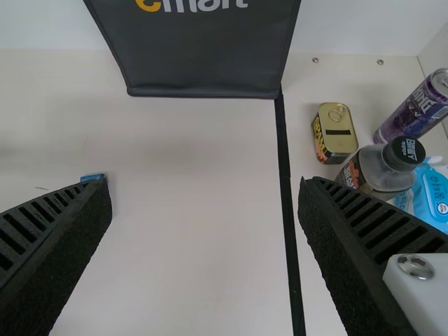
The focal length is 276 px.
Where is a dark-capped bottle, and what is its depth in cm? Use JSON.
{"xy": [385, 172], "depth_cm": 34.1}
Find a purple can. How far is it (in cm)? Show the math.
Position in the image: (416, 109)
Opposite edges: (405, 100), (433, 127)
Apparent size = √((433 - 405)² + (127 - 100)²) = 39 px
True size ≈ 5.7 cm
Distance = focal length × true size / apparent size = 276 × 5.7 / 39 = 40.3 cm
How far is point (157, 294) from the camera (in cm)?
39.5
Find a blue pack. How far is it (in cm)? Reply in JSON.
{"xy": [435, 196], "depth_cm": 37.4}
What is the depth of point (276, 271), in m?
0.410
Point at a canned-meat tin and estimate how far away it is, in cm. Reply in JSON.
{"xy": [335, 133], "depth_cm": 46.5}
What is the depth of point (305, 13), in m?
0.516
